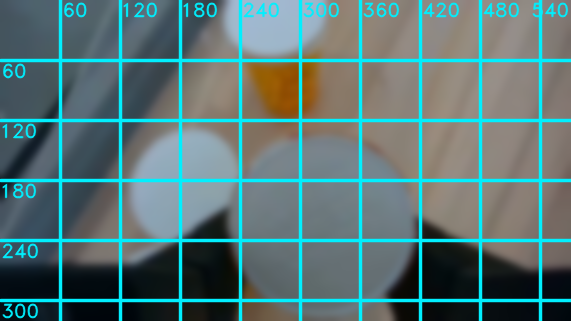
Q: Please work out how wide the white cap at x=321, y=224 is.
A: ~0.039 m
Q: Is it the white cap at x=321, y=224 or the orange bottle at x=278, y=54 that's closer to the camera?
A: The white cap
